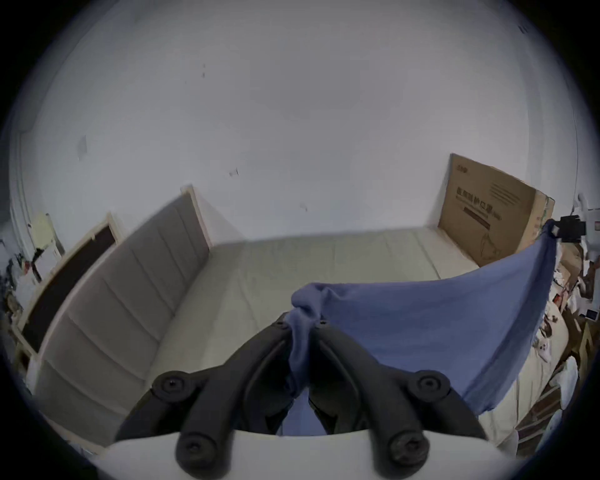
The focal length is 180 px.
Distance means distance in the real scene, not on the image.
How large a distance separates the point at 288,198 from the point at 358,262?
0.468m

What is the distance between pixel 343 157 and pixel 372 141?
0.557 feet

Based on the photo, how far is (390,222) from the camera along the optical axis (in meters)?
0.974

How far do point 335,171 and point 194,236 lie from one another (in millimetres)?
790

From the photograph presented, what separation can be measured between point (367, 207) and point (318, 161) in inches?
14.54

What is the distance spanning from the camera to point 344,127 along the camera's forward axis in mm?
708

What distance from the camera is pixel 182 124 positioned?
0.643m

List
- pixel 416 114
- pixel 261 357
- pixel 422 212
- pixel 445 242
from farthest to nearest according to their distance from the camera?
pixel 422 212
pixel 445 242
pixel 416 114
pixel 261 357

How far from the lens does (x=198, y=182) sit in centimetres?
81.8

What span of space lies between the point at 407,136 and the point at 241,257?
1.084 m

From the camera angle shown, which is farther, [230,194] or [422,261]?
[230,194]

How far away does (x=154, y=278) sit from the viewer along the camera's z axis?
512mm

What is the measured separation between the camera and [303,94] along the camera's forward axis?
622 millimetres

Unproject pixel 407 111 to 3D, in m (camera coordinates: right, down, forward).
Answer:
(0.548, -0.660, 0.639)

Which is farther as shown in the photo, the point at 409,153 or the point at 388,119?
the point at 409,153

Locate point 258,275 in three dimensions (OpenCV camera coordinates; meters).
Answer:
(-0.182, 0.152, 0.757)

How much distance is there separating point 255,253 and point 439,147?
121.3 cm

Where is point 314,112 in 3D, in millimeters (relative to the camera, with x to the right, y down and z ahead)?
(63, -585, 671)

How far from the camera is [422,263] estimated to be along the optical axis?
71.1cm

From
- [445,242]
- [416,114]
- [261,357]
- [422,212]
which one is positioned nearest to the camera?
[261,357]

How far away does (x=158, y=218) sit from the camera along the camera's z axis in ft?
1.885

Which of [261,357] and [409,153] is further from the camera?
[409,153]

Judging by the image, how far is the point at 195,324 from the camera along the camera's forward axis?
1.776 ft
